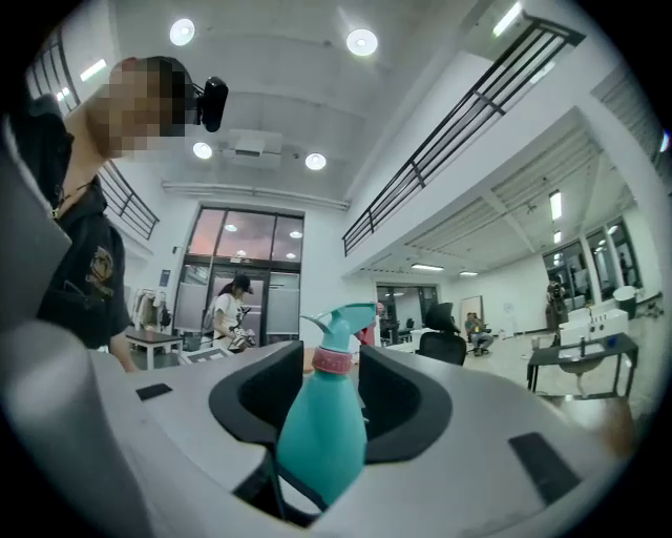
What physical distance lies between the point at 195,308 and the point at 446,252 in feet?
20.087

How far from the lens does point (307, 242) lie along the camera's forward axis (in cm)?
411.4

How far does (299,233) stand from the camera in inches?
175.11

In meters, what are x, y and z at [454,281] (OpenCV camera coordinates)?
(4.265, 0.517, 4.734)

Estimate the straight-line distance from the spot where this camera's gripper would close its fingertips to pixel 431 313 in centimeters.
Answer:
114.9

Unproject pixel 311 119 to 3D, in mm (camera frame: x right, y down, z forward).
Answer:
(-436, -3099, 2616)

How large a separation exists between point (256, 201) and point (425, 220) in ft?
13.650

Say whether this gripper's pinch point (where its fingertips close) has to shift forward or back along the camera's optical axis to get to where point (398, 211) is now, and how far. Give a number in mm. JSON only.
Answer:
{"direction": "forward", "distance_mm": 2408}

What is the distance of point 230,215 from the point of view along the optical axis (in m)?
4.035

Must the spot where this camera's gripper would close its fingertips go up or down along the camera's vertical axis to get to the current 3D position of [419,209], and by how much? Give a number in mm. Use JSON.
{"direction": "up", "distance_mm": 875}

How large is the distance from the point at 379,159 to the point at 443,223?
89.12 inches

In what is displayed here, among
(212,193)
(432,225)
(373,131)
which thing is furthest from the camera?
(212,193)

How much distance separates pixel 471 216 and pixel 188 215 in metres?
6.312

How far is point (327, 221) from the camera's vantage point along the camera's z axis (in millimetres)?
4454

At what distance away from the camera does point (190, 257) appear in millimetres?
3435

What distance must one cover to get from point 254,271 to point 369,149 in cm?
417.3

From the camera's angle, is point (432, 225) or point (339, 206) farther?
point (339, 206)

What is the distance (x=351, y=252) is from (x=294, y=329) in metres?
2.398

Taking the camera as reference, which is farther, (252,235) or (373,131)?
(252,235)

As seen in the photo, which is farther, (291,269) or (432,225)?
(291,269)

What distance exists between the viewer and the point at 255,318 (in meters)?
3.595

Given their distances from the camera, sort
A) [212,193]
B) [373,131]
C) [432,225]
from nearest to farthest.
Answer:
1. [432,225]
2. [373,131]
3. [212,193]

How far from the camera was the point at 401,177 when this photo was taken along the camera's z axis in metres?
2.506

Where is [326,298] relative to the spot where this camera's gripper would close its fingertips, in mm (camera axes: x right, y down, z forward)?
(-144, 762, 3794)

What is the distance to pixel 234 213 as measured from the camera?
13.398ft

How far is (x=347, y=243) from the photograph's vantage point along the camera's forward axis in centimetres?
428.0

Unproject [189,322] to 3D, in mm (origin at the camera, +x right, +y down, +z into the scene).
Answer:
(-3607, 1413, 3086)
